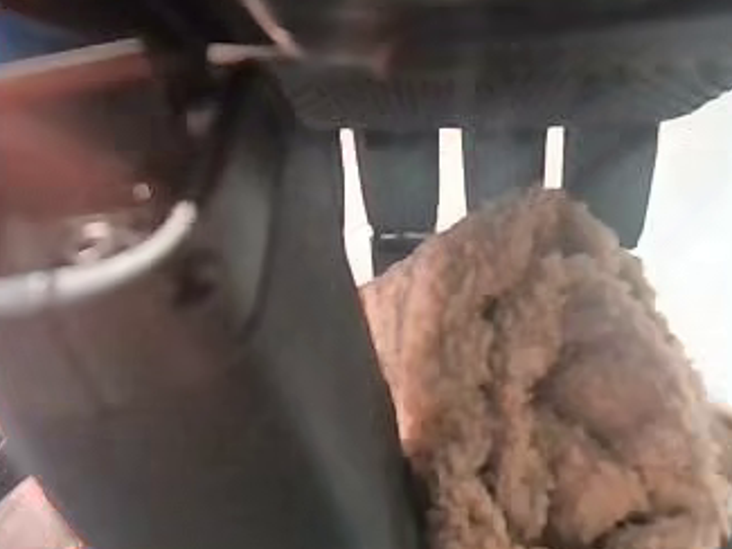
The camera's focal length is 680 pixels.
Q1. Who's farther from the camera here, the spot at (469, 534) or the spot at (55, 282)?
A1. The spot at (469, 534).

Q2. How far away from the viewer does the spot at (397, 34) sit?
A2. 2.3 inches.

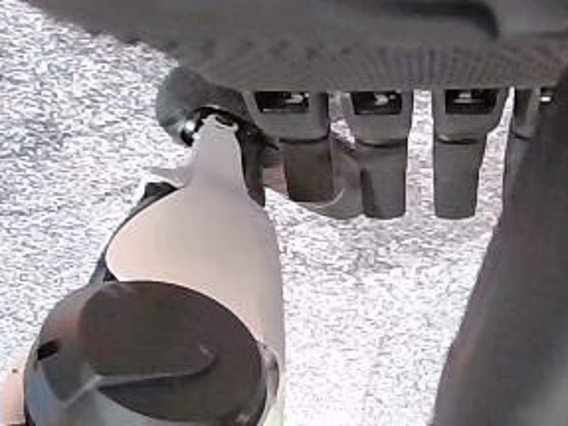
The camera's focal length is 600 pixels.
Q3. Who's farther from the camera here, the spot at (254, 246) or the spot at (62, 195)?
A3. The spot at (62, 195).

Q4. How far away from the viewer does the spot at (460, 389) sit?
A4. 2.4 inches.

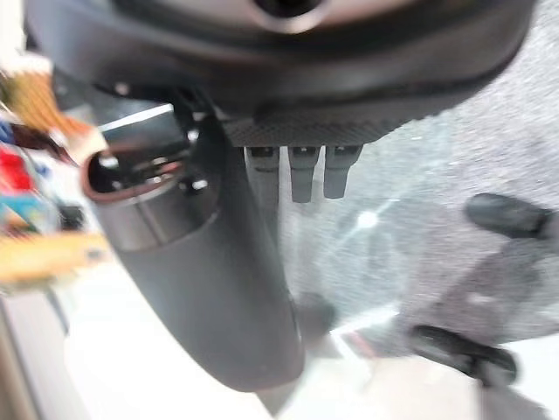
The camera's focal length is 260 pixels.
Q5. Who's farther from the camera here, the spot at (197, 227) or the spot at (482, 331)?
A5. The spot at (482, 331).

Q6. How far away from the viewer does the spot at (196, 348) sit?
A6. 3.2 inches.

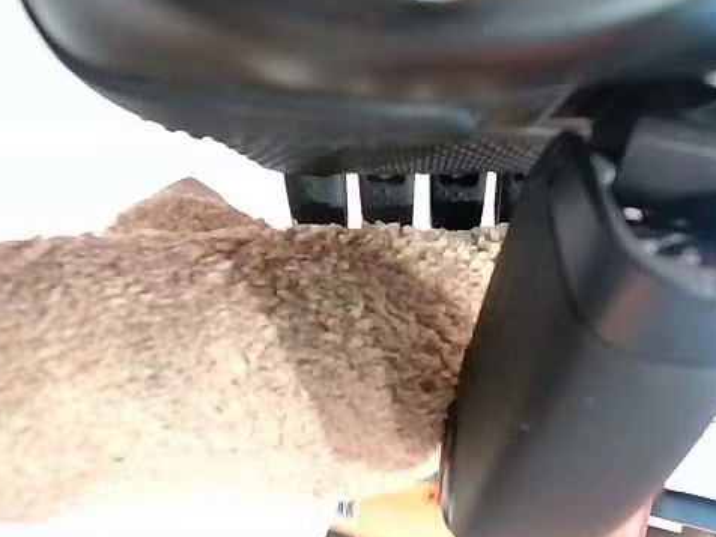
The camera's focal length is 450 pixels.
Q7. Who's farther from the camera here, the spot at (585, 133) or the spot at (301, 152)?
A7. The spot at (301, 152).

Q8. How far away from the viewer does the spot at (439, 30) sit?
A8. 2.1 inches.

